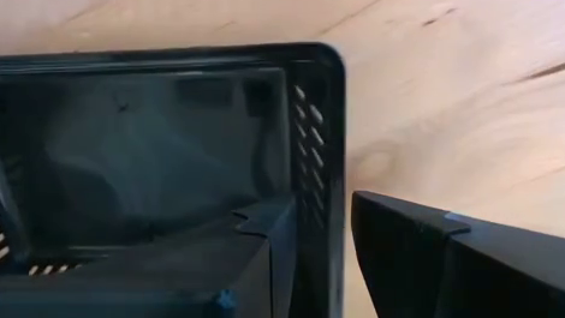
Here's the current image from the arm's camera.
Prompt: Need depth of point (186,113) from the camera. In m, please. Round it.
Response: 0.16 m

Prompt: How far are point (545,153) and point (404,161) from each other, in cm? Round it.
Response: 7 cm

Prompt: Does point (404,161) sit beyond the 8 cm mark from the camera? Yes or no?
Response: yes

